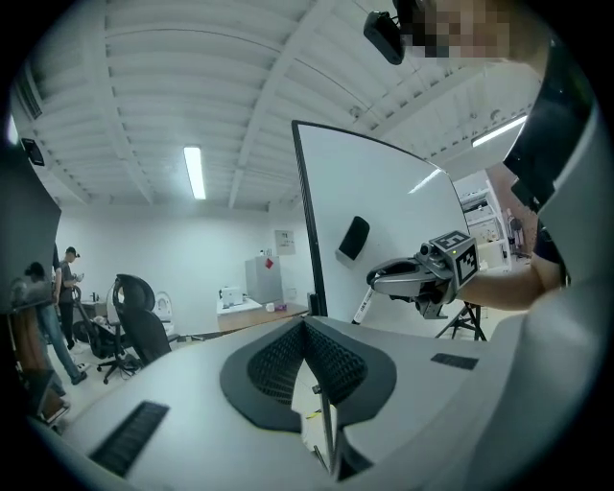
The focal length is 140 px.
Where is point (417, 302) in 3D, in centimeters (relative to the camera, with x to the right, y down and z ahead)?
(21.2, 11.2, 21.8)

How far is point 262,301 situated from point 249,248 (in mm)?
1296

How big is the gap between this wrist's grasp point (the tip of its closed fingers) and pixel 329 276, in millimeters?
245

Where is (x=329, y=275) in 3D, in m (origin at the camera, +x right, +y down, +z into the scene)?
(0.062, 0.081, 0.347)

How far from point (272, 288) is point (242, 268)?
91.1 cm

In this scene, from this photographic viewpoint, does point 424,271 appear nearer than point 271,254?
Yes

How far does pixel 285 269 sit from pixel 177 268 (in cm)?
235.0

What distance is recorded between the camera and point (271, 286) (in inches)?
104.29

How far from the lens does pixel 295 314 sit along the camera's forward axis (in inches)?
60.56

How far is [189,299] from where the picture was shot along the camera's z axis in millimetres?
2294

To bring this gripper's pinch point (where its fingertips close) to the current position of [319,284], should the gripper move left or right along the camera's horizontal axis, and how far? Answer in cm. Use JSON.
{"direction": "right", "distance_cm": 3.0}

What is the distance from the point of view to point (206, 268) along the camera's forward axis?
2.627m

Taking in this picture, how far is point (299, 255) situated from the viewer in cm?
367.4

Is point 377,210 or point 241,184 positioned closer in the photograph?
point 377,210

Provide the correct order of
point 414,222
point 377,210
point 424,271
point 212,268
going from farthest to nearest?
point 212,268
point 414,222
point 377,210
point 424,271

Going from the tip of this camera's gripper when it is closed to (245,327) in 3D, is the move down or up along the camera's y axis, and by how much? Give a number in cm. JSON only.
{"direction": "down", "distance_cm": 73.5}

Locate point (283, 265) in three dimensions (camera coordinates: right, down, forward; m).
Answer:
(-0.495, 0.541, 3.419)

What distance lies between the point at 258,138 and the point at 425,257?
2.283 m

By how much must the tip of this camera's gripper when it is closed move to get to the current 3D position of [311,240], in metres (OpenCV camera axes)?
(0.010, -0.059, 0.247)

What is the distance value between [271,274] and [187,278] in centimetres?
170.8

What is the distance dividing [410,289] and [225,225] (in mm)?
3465

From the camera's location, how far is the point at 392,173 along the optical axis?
0.518m

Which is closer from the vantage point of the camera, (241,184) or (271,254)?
(241,184)

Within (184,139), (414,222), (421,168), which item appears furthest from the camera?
(184,139)

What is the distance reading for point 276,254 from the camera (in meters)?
3.408

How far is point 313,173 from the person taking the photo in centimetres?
40.2

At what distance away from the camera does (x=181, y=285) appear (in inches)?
89.75
